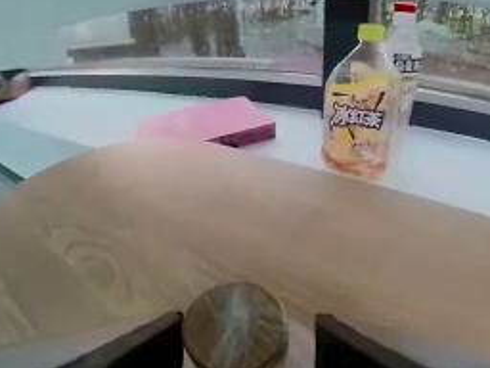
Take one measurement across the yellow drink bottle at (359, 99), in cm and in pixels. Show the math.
Actual size ≈ 9.4 cm
Opposite edges: (324, 94), (398, 105)
Apparent size = √((398 - 324)² + (105 - 94)²) = 75 px
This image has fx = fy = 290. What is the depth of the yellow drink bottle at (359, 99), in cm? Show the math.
Depth = focal length × actual size / apparent size = 290 × 9.4 / 75 = 36.3 cm
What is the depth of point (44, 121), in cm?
78.1
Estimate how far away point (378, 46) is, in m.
0.322
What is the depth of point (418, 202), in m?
0.262
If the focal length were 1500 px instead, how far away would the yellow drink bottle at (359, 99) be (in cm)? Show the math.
Depth = focal length × actual size / apparent size = 1500 × 9.4 / 75 = 188.0 cm
